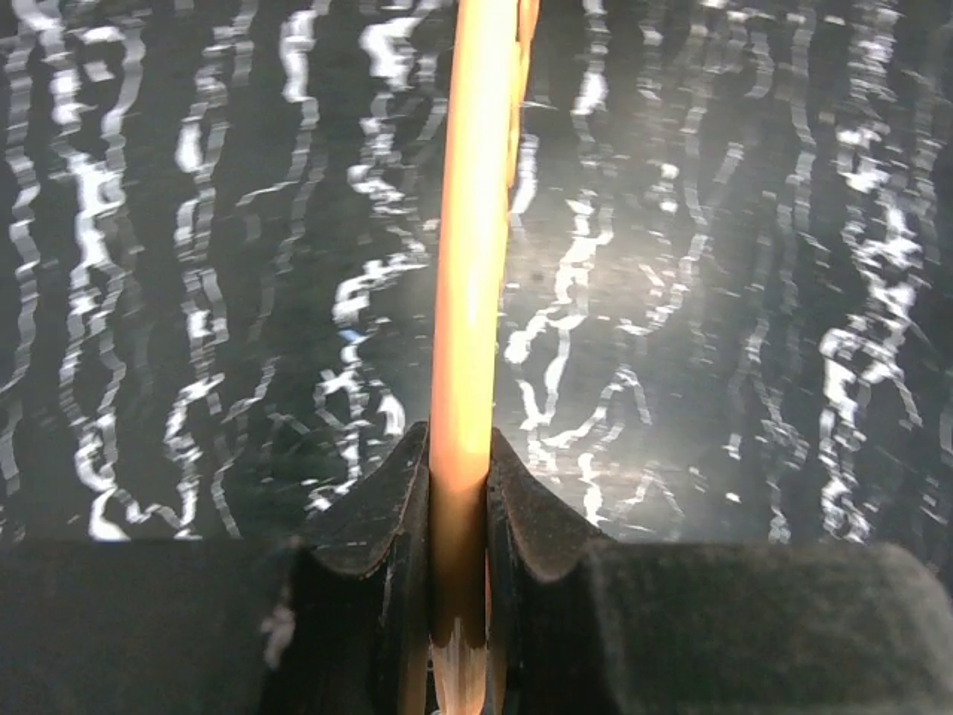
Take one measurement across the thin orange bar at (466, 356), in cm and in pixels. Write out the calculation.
Real size ≈ 1.2 cm
Edge pixels: (433, 355), (494, 358)
Apparent size = √((494 − 433)² + (358 − 355)²) = 61 px
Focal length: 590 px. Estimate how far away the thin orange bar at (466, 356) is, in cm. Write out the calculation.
Distance from the camera = focal length × real size / apparent size = 590 × 1.2 / 61 = 11.6 cm
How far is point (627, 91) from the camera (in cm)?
36.0
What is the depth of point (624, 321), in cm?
37.1
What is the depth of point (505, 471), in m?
0.106
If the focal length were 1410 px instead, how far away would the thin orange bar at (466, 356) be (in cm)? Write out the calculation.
Distance from the camera = focal length × real size / apparent size = 1410 × 1.2 / 61 = 27.7 cm
